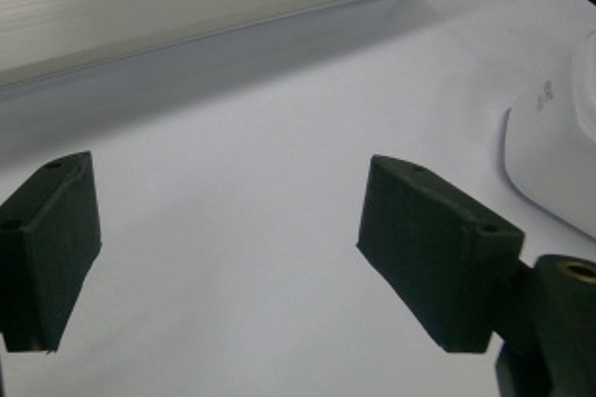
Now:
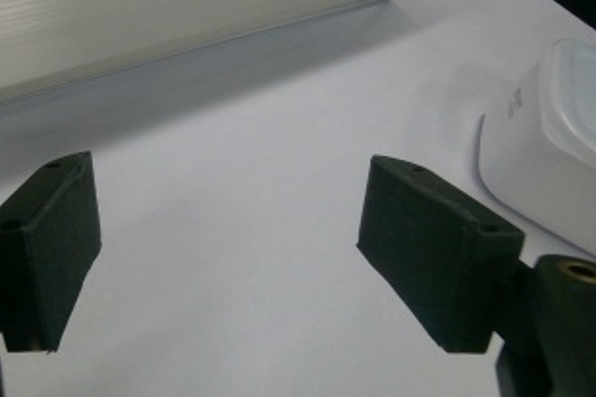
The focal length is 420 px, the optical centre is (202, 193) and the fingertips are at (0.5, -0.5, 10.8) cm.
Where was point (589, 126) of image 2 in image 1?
out of view
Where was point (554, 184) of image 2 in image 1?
[586, 179]
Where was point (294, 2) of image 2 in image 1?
out of view
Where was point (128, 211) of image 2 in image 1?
[133, 206]
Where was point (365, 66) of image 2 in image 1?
[386, 57]
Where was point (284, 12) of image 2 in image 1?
out of view
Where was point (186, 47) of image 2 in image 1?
[203, 32]
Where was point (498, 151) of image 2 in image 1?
[526, 145]
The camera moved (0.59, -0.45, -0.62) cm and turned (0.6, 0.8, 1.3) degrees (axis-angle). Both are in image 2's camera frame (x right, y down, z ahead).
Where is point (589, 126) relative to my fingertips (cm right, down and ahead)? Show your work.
In image 1: out of view, so can't triangulate
Depth: about 22.3 cm
Right of the camera: about 20.7 cm
Down from the camera: about -3.6 cm
From the fingertips = (right, down, depth) - fingertips = (20.7, -3.6, 22.3) - (0.5, -0.5, 10.8) = (20.2, -3.1, 11.5) cm
Between the fingers? no
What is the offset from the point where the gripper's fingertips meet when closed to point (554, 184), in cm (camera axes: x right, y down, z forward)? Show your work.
In image 1: (586, 179)
Lens distortion: small
Corrected for the turn = (586, 179) rotated by (-0.6, -0.8, -1.3) degrees = (575, 175)
Parallax in x = 575 - 554 = 21 px
Pixels from centre = 575 - 202 = 373 px
Depth = (focal length * move right - pixels from centre * move ahead) / parallax = (420 * 0.59 - 373 * (-0.62)) / 21 = (247.8 - (-231.26)) / 21 = 479.06 / 21 = 22.8 cm
Right of the camera: about 19.3 cm
Down from the camera: about -0.5 cm
From the fingertips = (right, down, depth) - fingertips = (19.3, -0.5, 22.8) - (0.5, -0.5, 10.8) = (18.8, 0.0, 12.0) cm
Between the fingers? no
